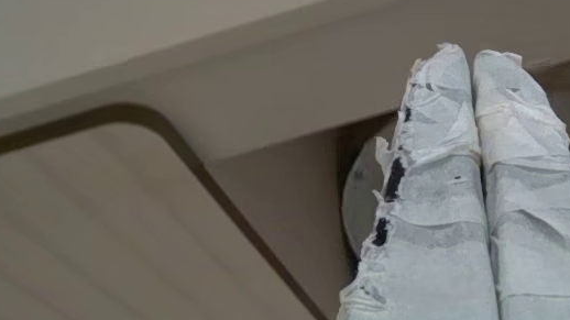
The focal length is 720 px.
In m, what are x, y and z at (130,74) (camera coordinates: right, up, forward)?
(-0.078, 0.045, 0.389)

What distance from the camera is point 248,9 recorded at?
369mm

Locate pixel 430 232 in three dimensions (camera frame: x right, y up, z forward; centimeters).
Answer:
(2.0, -1.0, 9.5)

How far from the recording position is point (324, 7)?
0.352 m

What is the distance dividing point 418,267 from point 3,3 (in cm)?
43.3

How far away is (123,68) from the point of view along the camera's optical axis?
387 mm

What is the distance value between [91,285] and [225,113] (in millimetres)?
194

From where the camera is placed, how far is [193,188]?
45.3cm

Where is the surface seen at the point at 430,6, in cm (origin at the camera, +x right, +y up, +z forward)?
(7.4, 7.9, 35.6)

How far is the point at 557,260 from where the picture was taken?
90 mm

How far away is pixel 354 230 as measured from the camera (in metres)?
0.770

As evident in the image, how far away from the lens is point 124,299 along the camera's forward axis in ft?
1.836

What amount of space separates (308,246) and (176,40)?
0.302 m

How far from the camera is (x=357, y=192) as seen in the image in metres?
0.807

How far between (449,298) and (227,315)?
1.656 ft

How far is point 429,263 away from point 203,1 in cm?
31.7

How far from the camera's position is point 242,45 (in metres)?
0.372
